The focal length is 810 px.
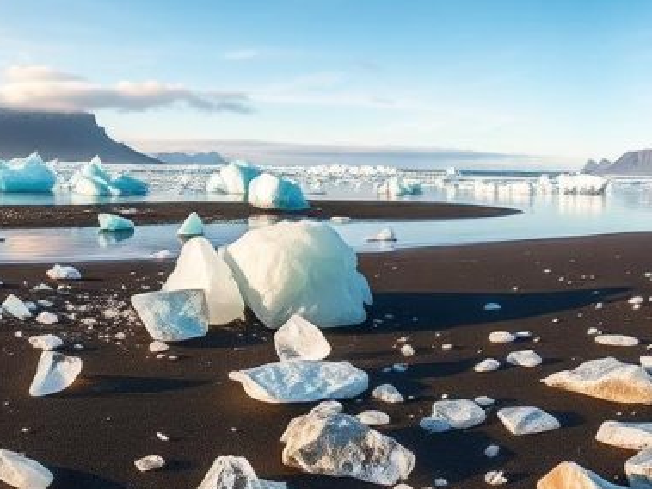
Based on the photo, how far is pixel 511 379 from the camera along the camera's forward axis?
13.5 ft

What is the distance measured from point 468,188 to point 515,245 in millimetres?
31875

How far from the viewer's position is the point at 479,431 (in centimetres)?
332

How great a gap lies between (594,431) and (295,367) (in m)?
1.42

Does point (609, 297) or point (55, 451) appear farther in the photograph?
point (609, 297)

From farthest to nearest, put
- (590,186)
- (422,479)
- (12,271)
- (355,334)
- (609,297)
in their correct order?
(590,186), (12,271), (609,297), (355,334), (422,479)

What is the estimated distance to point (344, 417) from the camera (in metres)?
3.01

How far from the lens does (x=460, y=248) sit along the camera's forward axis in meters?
11.0

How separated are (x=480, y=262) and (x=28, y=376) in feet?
19.7

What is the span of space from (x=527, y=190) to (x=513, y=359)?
127 ft

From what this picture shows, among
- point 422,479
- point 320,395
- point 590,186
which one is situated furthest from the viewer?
point 590,186

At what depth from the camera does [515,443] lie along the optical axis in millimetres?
3177

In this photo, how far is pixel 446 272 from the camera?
27.1 ft

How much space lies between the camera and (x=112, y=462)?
305 centimetres

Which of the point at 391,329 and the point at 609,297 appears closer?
the point at 391,329

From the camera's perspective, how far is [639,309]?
20.0 ft

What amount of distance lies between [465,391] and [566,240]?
8.86 m

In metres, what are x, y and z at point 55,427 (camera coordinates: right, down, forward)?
(-1.11, 0.77, 3.41)

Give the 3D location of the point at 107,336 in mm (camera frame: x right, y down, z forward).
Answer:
(-1327, 574, 5046)

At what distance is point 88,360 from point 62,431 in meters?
1.12

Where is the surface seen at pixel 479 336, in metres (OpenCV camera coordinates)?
(1.00, 0.60, 5.16)

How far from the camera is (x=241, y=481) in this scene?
8.26 feet

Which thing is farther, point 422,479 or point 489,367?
point 489,367
